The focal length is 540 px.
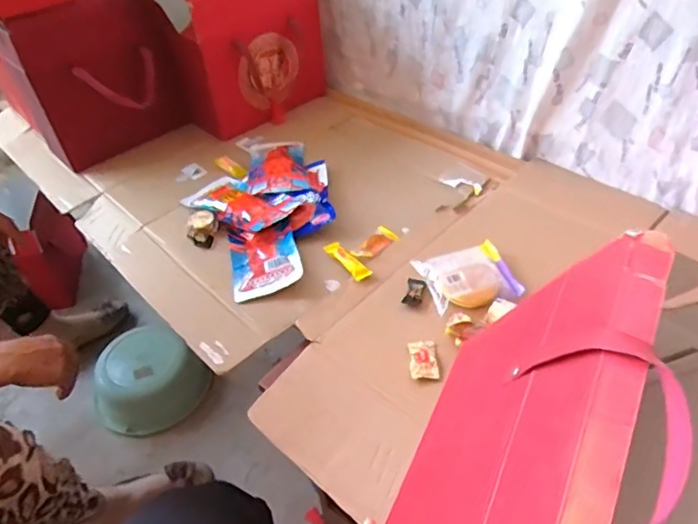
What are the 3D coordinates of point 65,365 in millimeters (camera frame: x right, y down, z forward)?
(-405, 149, 778)

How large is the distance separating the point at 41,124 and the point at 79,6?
0.679 feet

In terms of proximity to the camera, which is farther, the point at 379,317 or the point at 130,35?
the point at 130,35

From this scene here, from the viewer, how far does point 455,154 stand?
94.8 cm

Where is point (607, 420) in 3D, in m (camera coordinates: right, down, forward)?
(0.114, 0.070, 0.241)

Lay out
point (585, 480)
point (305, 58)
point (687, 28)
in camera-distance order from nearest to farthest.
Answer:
point (585, 480) < point (687, 28) < point (305, 58)

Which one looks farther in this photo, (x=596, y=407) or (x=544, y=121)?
(x=544, y=121)

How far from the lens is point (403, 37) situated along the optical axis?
3.249 ft

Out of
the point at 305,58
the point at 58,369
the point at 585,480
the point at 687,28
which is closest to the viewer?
the point at 585,480

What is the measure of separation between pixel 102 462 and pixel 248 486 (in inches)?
12.11

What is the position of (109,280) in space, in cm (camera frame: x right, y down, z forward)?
(-68.6, 5.3, 155.6)

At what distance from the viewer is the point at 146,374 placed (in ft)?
3.674

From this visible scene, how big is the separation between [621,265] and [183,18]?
88.9 cm

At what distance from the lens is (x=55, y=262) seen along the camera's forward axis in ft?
4.419

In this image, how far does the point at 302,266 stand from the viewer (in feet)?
2.444

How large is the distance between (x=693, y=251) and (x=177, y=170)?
838 mm

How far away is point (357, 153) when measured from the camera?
0.956 meters

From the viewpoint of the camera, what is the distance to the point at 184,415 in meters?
1.134

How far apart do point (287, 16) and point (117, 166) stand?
0.421 m

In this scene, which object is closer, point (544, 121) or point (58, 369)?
point (58, 369)

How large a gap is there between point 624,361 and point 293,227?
0.589 metres

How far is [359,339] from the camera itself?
670mm

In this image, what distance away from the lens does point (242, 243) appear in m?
0.800
